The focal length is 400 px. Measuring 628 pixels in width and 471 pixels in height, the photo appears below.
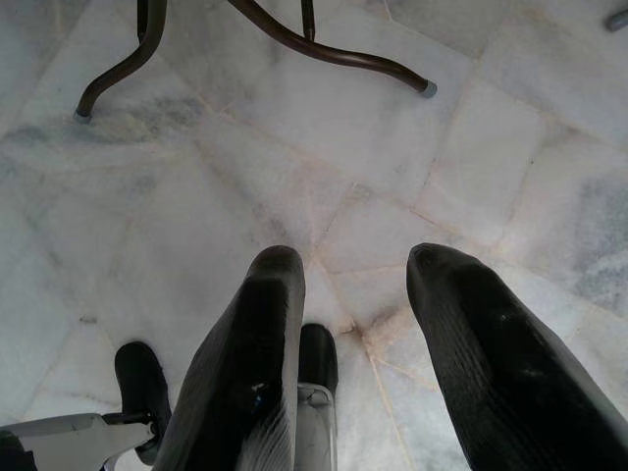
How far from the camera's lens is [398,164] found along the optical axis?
684 millimetres

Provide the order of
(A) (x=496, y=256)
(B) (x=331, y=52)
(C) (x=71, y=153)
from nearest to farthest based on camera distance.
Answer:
(B) (x=331, y=52)
(A) (x=496, y=256)
(C) (x=71, y=153)

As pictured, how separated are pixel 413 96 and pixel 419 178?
0.491 feet

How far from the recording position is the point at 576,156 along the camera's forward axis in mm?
667

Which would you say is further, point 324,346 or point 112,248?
point 112,248

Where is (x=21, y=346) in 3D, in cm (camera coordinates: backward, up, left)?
(-69.2, -20.0, 51.6)

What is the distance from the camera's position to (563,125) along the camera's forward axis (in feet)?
2.21

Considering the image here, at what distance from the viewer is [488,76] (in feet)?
2.28

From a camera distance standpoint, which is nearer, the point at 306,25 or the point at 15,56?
the point at 306,25

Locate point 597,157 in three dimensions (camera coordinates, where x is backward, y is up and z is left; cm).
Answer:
(-66.4, 12.8, -47.8)

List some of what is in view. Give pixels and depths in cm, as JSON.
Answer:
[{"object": "marble floor", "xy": [491, 146], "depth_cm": 67.8}]

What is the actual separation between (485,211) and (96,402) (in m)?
0.73

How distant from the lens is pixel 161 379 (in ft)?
2.15

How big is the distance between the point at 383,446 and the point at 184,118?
0.66 m

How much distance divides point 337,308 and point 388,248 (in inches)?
5.17

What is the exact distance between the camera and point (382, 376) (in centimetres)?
63.5

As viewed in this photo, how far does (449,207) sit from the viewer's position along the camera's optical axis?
66.8cm

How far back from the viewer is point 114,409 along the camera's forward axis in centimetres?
66.4
